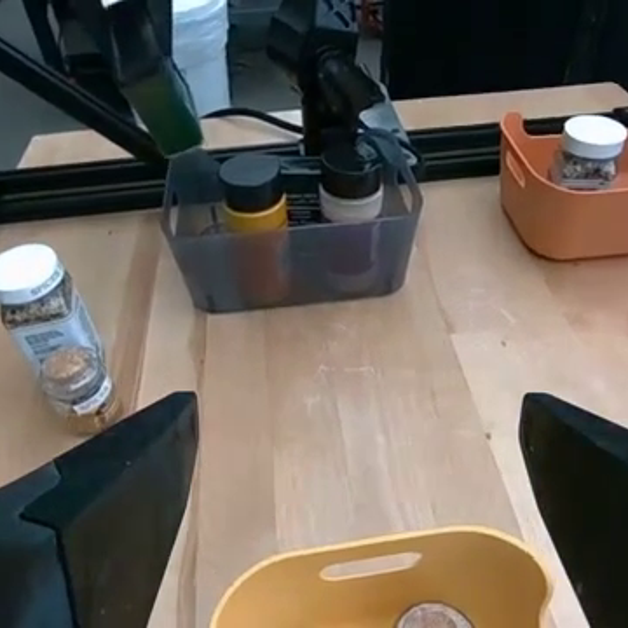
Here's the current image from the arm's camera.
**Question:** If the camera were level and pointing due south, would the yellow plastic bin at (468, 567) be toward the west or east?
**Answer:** west

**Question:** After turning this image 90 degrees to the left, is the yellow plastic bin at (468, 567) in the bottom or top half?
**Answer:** top

